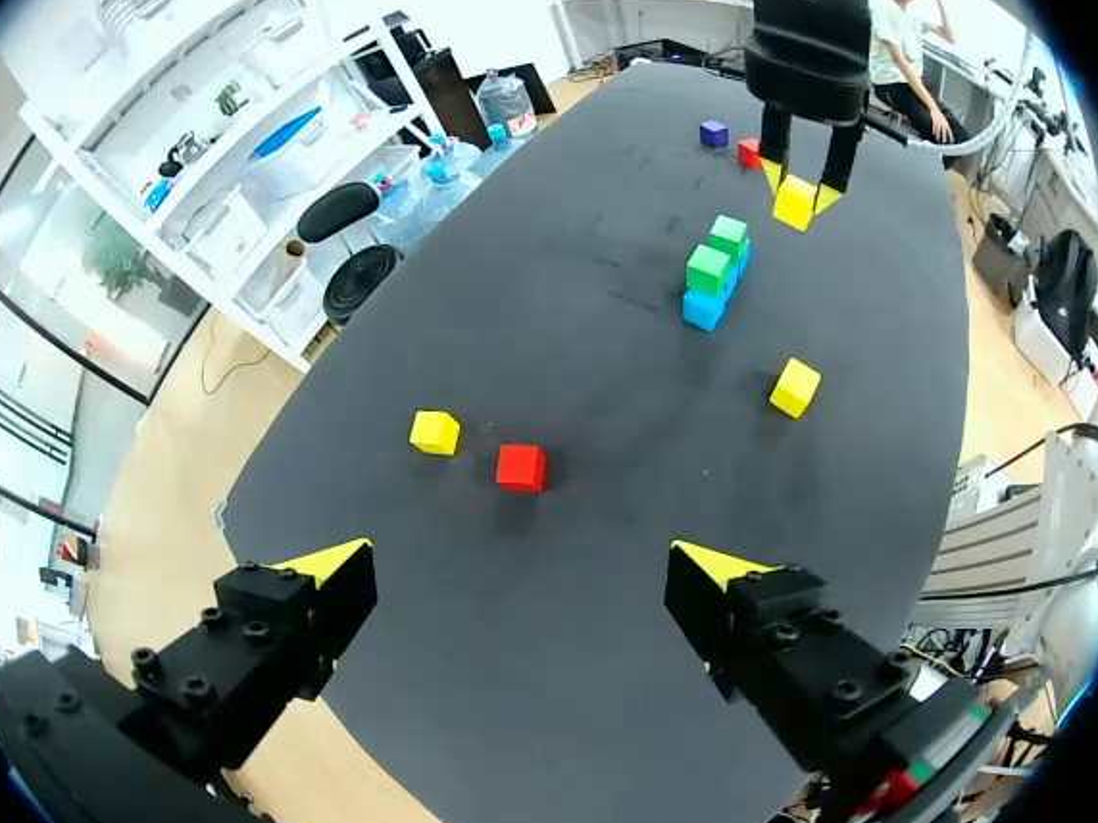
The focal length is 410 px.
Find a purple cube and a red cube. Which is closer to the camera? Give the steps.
Purple cube: at (716, 135), depth ≈ 42.4 cm
Red cube: at (524, 462), depth ≈ 30.5 cm
Compare the depths: 30.5 < 42.4
Closer: red cube
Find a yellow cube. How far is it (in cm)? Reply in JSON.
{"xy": [793, 395], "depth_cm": 25.8}
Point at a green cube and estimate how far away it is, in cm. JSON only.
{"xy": [706, 264], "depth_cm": 29.6}
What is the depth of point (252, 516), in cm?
40.4
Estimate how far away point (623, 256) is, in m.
0.401
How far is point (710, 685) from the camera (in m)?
0.213
